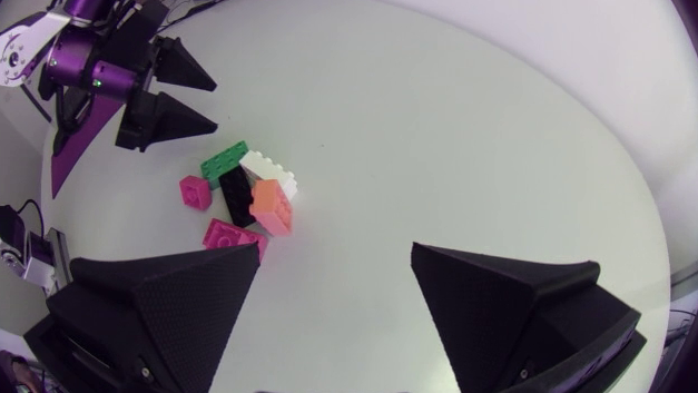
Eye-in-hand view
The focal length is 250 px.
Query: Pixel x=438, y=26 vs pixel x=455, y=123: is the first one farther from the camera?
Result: yes
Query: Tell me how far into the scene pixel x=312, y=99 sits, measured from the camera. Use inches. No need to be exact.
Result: 13in
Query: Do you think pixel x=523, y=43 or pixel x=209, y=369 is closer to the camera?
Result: pixel x=209, y=369
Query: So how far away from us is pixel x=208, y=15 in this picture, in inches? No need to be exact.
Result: 21in
